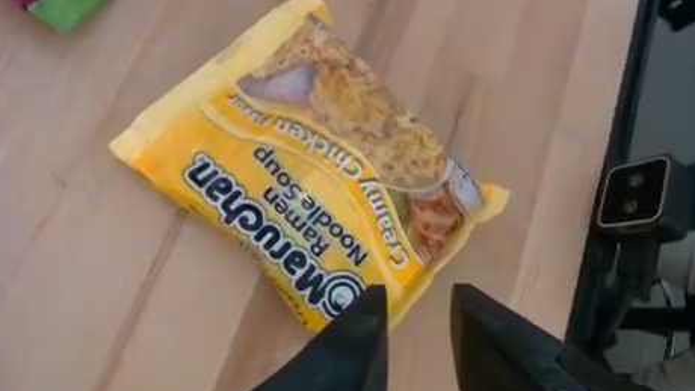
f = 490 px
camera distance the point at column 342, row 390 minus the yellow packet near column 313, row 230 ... -16 centimetres
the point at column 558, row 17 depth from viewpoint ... 33 centimetres
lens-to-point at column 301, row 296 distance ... 21 centimetres
